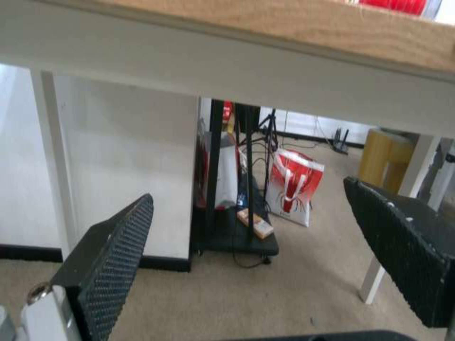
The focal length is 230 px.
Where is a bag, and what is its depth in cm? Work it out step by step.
Position in the image: (296, 175)
Endpoints: (268, 180), (314, 192)
Span in the image = √((314 − 268)² + (192 − 180)²) = 48 px
Physical span ≈ 27.3 cm
Distance = focal length × physical span ÷ span in the image = 230 × 27.3 ÷ 48 = 130.8 cm
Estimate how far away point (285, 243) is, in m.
1.27
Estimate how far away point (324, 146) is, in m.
3.01
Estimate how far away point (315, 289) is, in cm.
103.6
